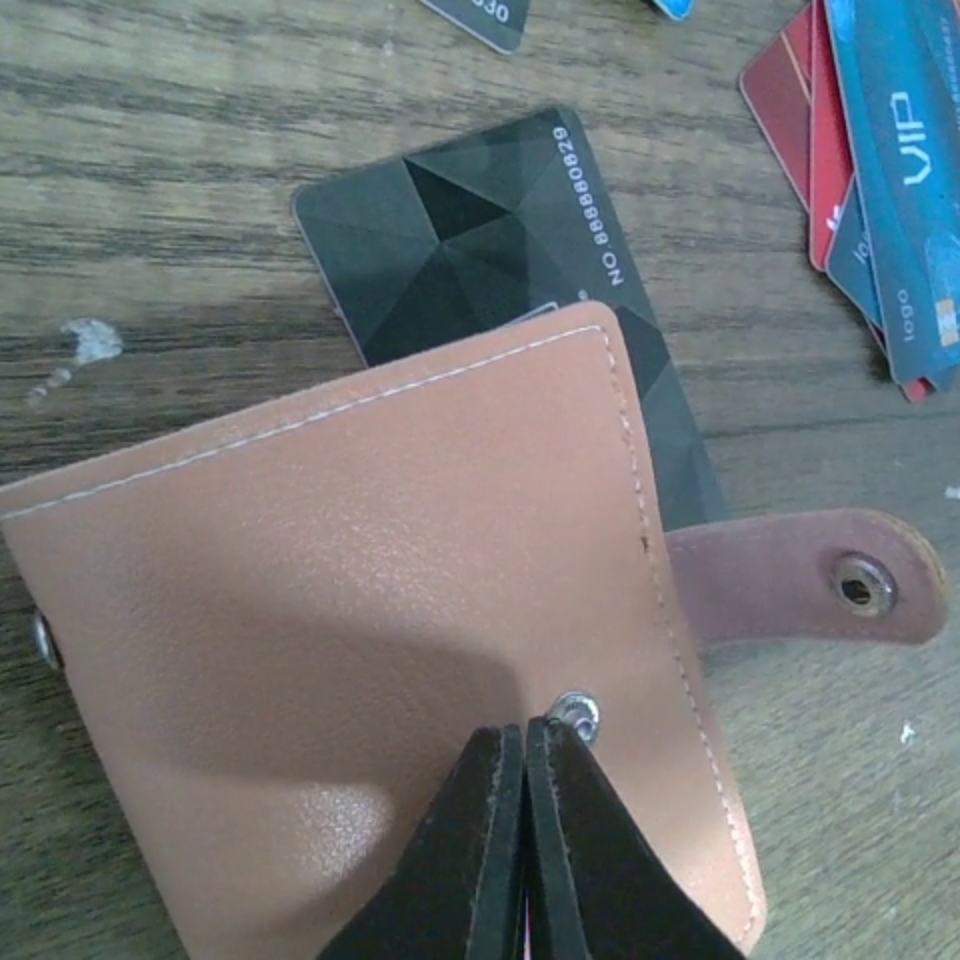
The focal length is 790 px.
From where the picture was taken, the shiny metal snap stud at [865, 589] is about 11 cm away.
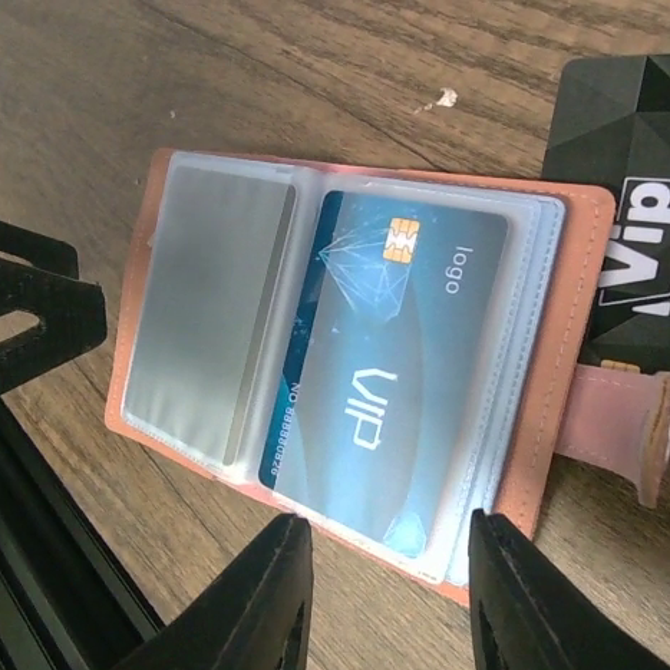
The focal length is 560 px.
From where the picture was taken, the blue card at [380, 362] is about 14 cm away.
